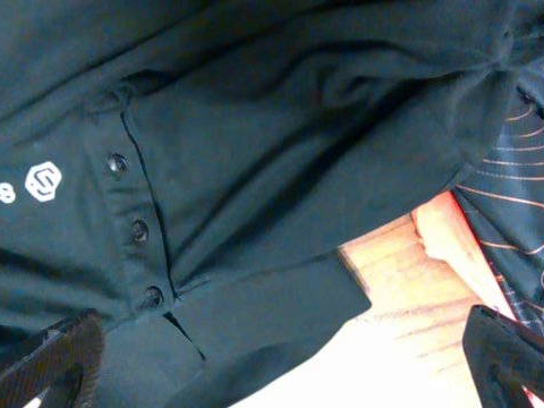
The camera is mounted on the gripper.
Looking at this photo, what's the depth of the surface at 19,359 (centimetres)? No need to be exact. 7cm
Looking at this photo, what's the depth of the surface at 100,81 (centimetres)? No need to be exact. 22cm
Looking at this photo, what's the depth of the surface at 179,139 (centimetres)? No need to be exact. 23cm
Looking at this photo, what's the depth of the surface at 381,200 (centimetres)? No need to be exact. 21cm
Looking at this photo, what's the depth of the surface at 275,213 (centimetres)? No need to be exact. 22cm
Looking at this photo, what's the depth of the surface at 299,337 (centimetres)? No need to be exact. 25cm
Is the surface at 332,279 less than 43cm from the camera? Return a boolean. True
